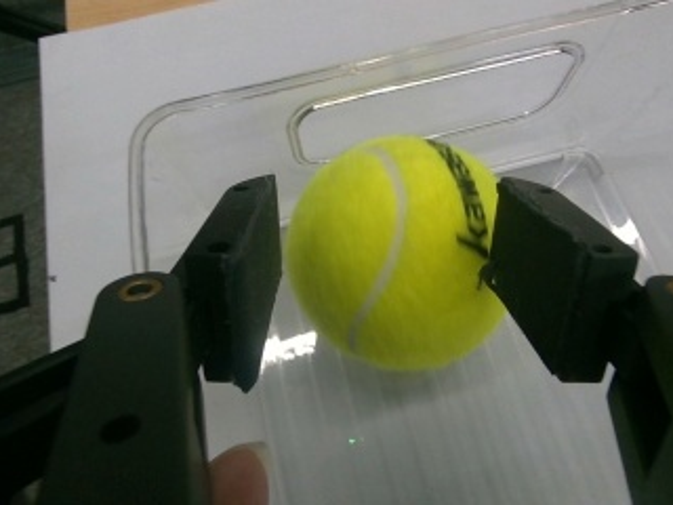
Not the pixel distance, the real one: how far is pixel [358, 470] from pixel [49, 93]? 211 mm
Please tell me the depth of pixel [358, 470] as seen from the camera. 148 mm
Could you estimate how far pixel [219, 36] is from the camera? 221 mm
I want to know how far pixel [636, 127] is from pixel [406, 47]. 105 mm
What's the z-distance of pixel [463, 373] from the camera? 156 mm
